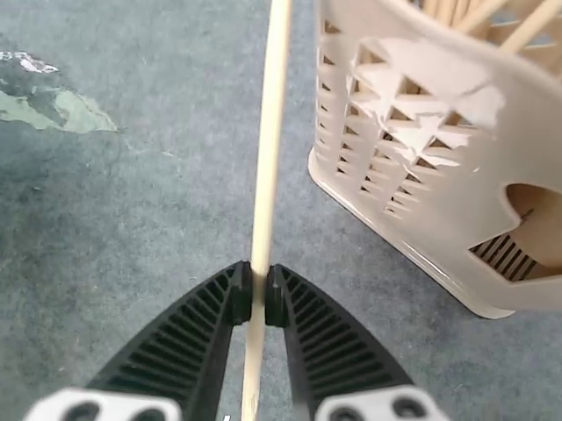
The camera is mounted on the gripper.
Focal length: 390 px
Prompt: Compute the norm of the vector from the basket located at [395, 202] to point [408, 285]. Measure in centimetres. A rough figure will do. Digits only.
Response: 7

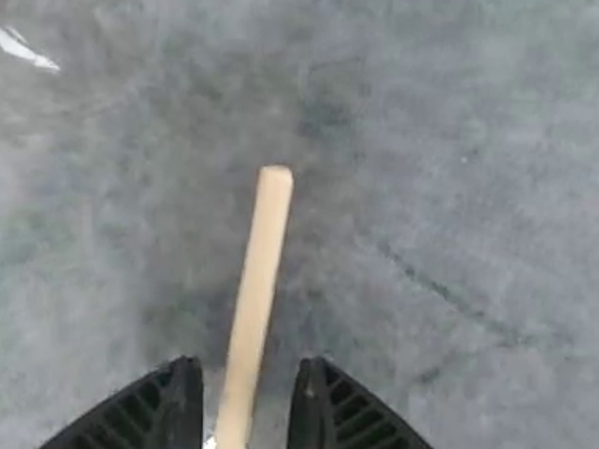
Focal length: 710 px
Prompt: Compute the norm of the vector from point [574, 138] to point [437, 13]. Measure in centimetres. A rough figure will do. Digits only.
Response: 3

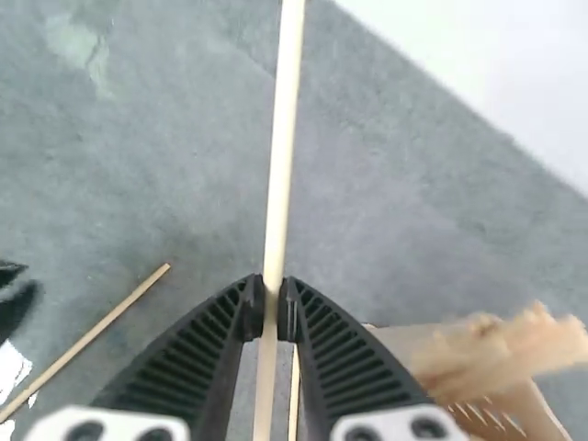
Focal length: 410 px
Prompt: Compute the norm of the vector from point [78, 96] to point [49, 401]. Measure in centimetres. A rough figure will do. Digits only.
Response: 23

